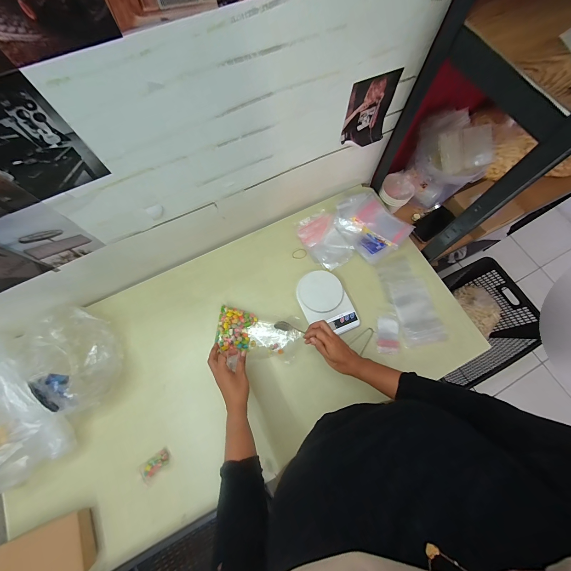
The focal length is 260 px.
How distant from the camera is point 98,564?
52.8cm

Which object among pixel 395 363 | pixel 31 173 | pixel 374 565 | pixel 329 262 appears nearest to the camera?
pixel 374 565

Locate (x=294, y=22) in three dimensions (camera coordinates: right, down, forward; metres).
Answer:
(0.012, -0.369, 0.361)

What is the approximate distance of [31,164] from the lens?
0.370 metres

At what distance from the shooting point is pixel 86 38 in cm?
28.8

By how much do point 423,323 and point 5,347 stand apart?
1.025 m

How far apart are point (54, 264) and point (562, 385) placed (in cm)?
219.6

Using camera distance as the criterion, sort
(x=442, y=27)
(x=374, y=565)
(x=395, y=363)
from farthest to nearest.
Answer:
(x=395, y=363) → (x=442, y=27) → (x=374, y=565)

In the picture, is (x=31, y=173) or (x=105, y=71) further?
(x=31, y=173)

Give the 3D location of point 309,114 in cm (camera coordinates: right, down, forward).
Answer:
(4.7, -33.9, 50.8)

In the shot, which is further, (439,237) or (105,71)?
(439,237)

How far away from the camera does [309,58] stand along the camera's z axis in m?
0.415

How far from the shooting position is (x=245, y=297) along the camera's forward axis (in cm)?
74.2

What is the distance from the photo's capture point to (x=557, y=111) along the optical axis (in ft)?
1.216

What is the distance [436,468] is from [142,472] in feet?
2.062

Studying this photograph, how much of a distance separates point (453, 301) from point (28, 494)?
115.6 cm

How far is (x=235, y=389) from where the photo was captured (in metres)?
0.532

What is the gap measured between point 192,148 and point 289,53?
0.717 ft

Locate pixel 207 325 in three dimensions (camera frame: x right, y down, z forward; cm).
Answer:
(-22.3, 11.5, 73.1)

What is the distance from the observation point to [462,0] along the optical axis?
0.409m

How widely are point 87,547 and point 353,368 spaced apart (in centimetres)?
67.4

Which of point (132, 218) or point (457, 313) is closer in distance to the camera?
point (132, 218)

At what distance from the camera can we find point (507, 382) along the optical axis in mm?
1446
